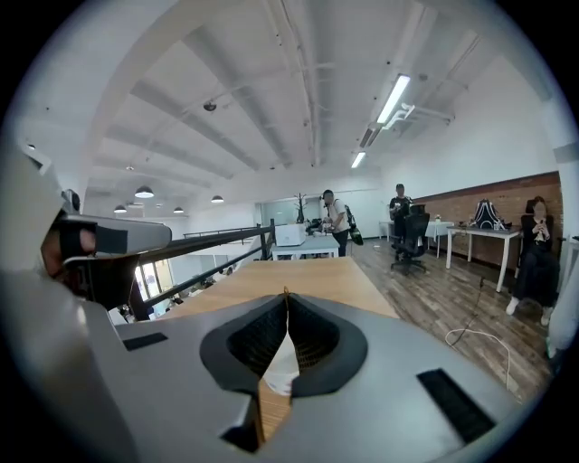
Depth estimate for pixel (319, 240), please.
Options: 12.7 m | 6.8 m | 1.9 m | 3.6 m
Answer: 1.9 m
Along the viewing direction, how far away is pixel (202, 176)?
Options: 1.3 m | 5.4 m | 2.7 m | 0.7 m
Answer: 5.4 m
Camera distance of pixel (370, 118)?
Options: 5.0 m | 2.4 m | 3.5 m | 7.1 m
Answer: 2.4 m
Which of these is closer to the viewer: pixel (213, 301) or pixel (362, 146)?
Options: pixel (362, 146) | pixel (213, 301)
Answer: pixel (213, 301)
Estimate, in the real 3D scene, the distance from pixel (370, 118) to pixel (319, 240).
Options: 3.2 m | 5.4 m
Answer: 3.2 m
